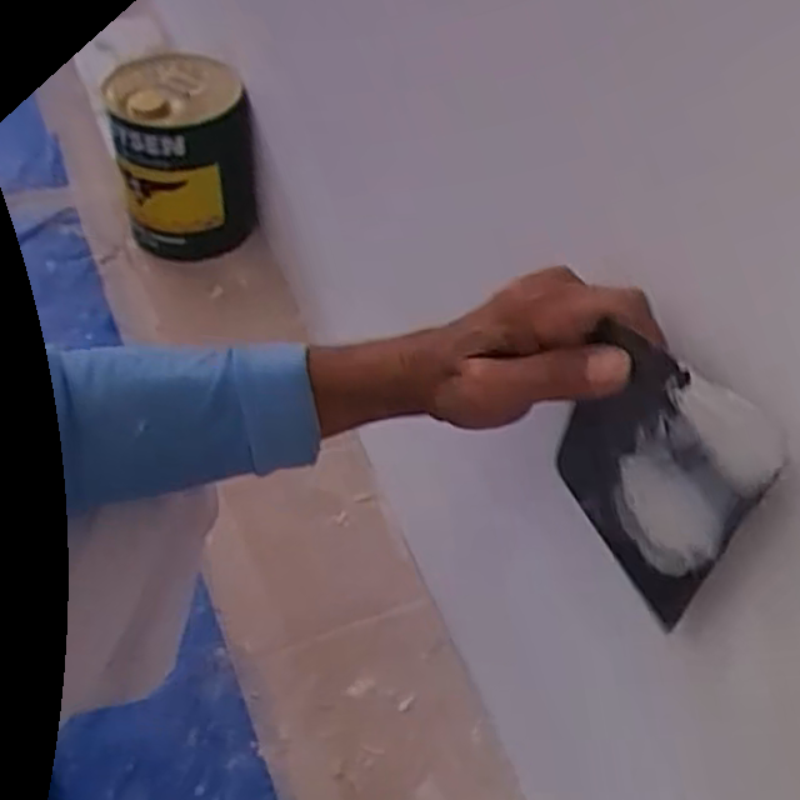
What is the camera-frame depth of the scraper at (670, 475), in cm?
38.5
